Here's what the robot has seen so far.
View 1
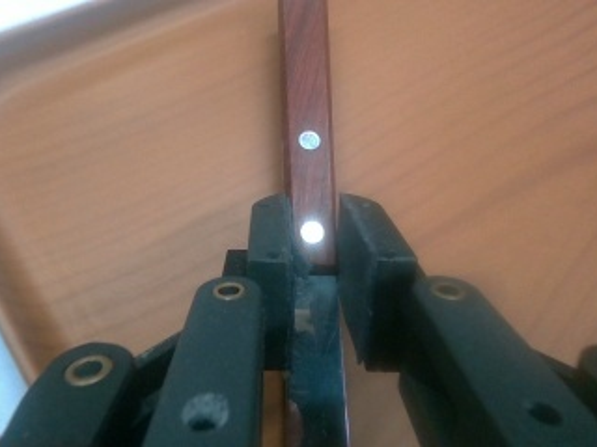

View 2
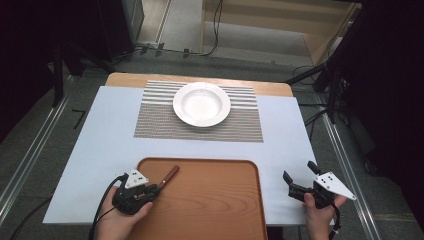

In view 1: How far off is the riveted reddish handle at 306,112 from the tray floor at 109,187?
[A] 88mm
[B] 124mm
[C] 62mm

C

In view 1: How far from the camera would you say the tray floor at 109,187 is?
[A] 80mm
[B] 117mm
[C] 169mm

B

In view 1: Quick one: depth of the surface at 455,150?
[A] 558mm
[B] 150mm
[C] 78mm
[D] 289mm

B

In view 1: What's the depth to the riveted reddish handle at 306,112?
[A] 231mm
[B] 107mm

B

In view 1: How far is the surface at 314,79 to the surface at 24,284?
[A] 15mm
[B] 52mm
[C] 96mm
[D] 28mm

C

